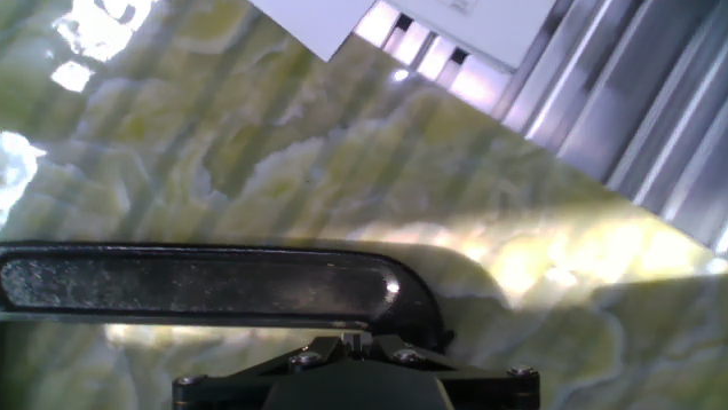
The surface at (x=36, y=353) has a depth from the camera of 302 mm.
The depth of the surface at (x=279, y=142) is 309 mm.
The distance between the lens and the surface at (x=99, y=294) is 289 mm.
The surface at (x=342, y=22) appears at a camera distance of 311 mm.
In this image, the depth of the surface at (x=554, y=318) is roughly 314 mm.
